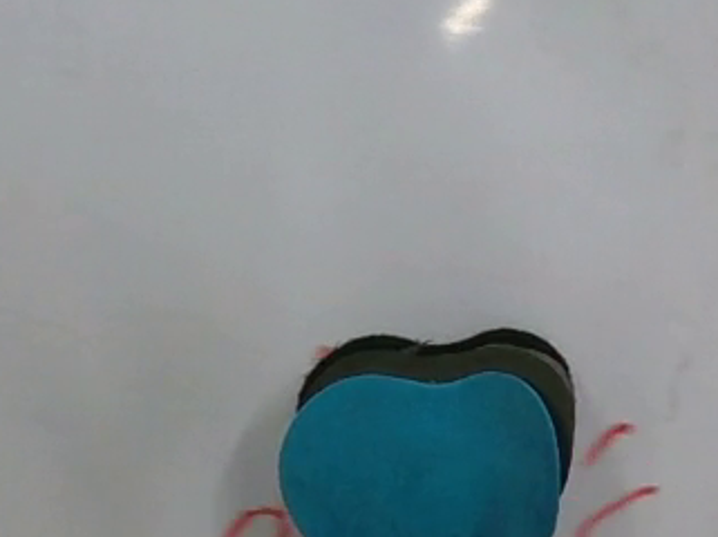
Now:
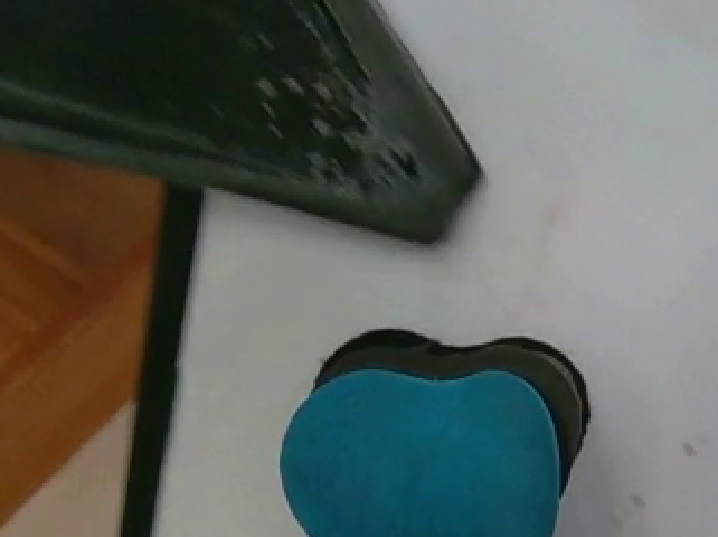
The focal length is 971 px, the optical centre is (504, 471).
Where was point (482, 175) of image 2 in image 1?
moved
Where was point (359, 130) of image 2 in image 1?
moved
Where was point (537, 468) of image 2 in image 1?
moved
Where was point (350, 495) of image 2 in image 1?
moved
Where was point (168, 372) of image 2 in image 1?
moved
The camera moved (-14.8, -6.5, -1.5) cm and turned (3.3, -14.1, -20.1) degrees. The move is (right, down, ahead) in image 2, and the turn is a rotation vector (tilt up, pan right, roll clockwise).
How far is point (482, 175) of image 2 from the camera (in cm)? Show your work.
Same point in image 1: it moved, so can't triangulate
Depth ≈ 12.4 cm
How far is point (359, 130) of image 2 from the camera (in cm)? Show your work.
Same point in image 1: it moved, so can't triangulate
Depth ≈ 11.1 cm
